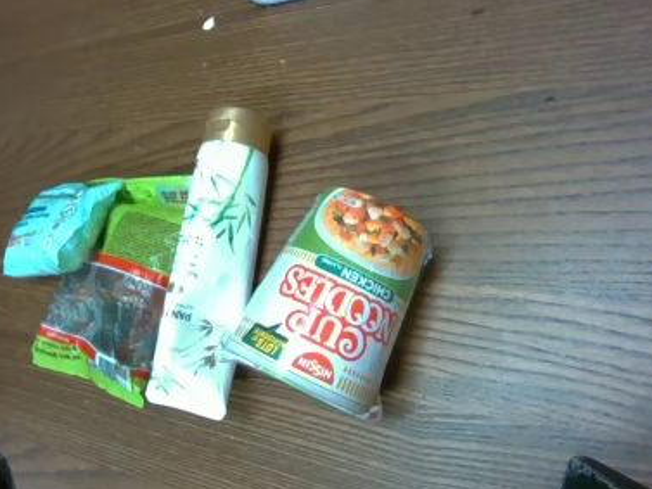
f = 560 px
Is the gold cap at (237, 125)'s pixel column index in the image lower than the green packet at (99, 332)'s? no
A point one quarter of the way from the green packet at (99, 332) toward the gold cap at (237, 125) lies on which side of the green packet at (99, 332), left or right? right
